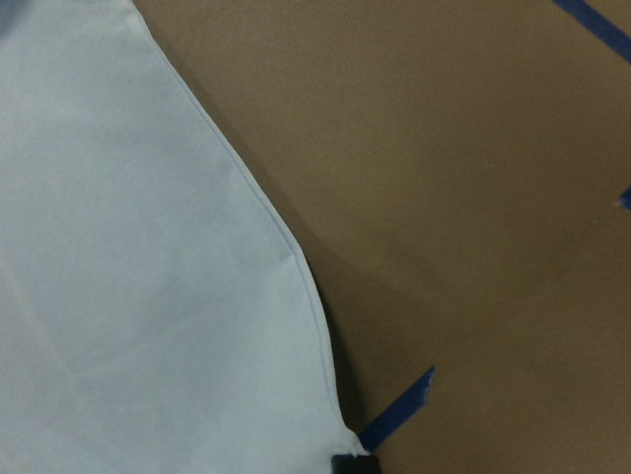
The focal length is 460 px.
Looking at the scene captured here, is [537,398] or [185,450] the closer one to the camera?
[537,398]

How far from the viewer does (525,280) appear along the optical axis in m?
0.217

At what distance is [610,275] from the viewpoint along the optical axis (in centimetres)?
21.1

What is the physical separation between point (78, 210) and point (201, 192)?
0.076 metres

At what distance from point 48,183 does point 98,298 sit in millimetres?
79

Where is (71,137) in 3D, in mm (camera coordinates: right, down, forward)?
(-148, -59, 274)

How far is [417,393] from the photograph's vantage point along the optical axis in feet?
0.713

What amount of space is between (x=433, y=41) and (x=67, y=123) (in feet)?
0.719

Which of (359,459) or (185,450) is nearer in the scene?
(359,459)

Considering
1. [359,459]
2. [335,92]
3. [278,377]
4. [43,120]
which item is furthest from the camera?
[43,120]

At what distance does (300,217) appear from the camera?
242 mm

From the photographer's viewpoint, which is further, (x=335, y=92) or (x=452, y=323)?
(x=335, y=92)

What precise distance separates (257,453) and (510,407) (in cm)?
12.2

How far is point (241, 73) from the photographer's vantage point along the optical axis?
26.2 cm

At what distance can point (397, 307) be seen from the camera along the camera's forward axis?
22.5 centimetres

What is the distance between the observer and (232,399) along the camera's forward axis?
0.231 meters

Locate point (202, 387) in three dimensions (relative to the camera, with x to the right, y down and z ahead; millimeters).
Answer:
(-59, 78, 235)

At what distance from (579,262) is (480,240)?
4.5 centimetres

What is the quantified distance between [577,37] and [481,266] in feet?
0.419

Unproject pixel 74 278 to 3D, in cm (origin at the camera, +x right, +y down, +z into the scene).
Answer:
(-13.7, 2.5, 25.8)

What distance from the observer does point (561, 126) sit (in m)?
0.226

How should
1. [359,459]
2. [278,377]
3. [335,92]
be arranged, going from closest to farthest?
[359,459]
[278,377]
[335,92]

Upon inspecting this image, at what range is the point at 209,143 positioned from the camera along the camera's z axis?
0.257m
